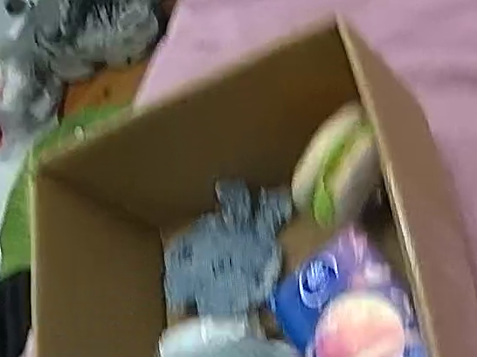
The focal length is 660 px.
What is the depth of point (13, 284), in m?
1.033
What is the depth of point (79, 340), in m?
0.271
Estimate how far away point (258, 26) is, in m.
0.347
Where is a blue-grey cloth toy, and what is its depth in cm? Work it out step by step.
Location: (225, 262)
Endpoints: (214, 315), (236, 180)
Size in pixels = √((236 - 214)² + (315 - 180)²) = 137 px
Physical size ≈ 6.4 cm
Depth = focal length × physical size / size in pixels = 660 × 6.4 / 137 = 30.8 cm
